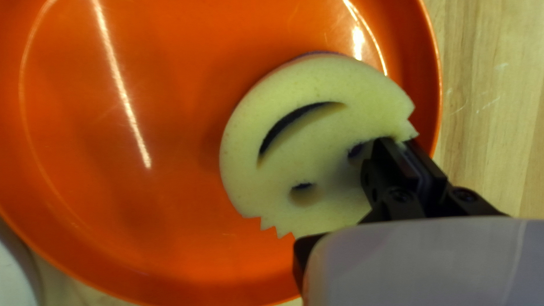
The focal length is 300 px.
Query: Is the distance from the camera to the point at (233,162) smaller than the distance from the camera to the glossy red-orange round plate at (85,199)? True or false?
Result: True
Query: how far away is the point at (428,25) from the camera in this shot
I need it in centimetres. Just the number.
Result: 14.9
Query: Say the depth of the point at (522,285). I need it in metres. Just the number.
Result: 0.062
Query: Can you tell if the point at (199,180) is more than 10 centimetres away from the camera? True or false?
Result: True
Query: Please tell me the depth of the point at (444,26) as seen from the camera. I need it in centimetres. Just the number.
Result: 17.3
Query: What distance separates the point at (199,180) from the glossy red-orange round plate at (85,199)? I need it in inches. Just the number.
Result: 2.8
